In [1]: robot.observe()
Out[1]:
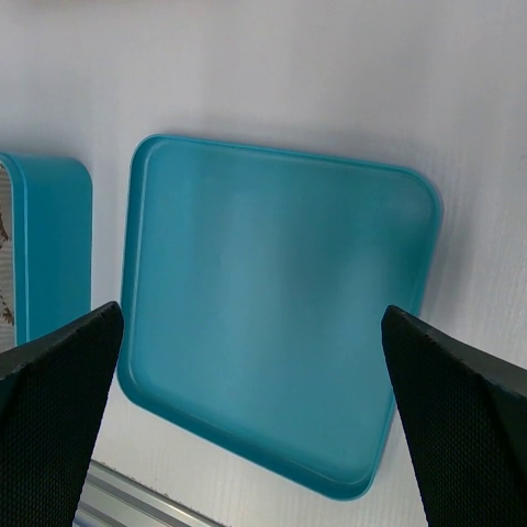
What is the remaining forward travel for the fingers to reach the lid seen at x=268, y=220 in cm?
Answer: About 9 centimeters.
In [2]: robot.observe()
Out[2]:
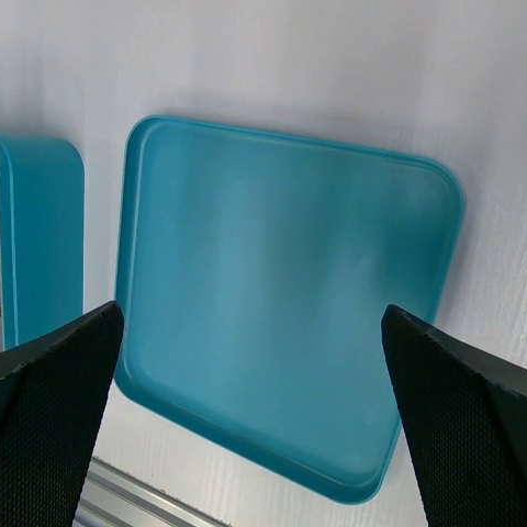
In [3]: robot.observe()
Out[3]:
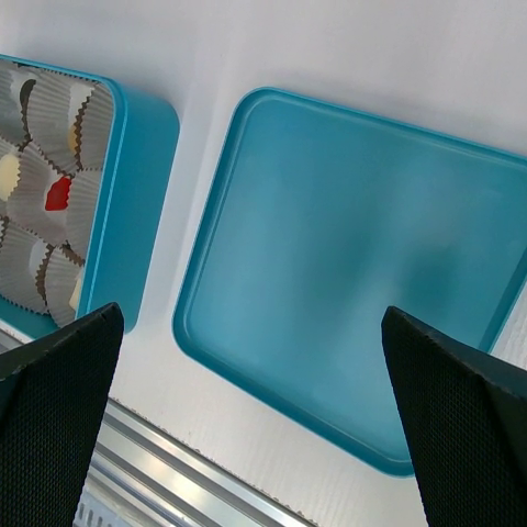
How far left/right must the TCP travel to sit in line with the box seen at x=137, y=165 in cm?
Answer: 7 centimeters to the left.
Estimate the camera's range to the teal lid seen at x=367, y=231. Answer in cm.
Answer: About 25 centimeters.
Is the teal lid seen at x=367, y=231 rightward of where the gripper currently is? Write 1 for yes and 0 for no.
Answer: 1
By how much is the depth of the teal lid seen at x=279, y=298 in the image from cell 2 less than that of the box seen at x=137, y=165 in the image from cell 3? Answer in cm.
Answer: 4 centimeters.
